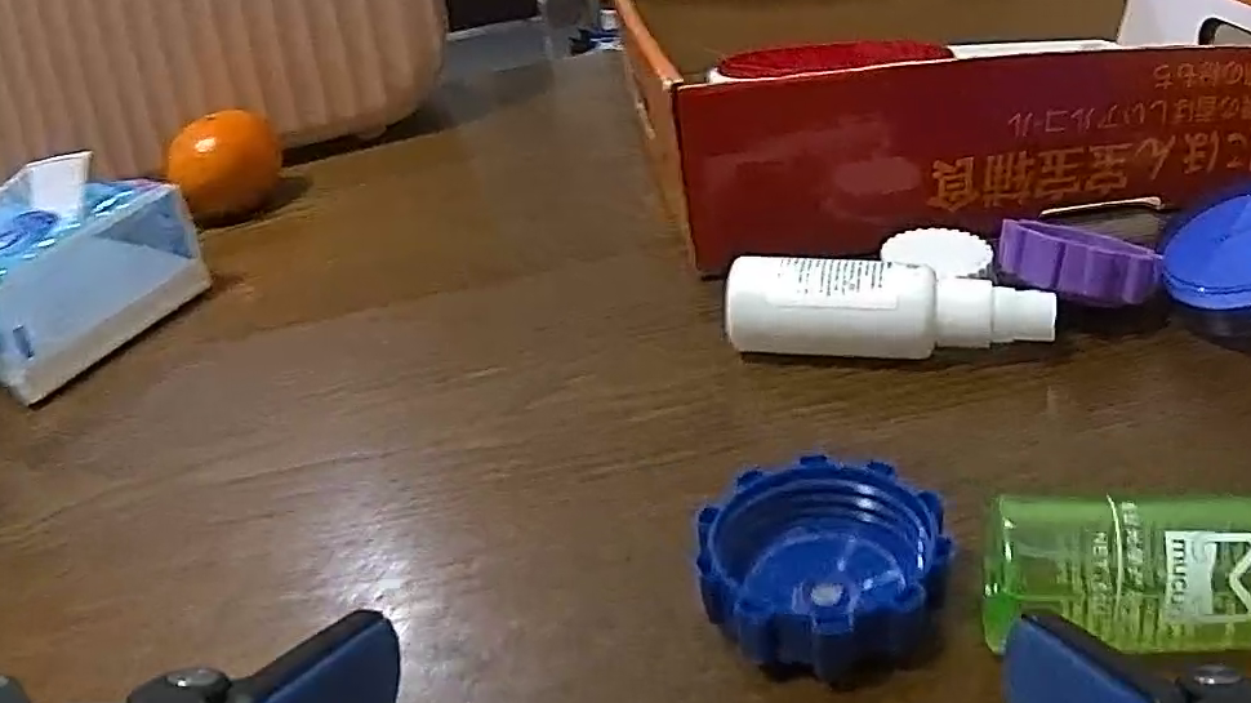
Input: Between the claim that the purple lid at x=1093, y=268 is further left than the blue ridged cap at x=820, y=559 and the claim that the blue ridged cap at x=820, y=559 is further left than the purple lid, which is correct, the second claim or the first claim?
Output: The second claim.
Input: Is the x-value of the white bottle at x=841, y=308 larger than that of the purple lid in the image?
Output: No.
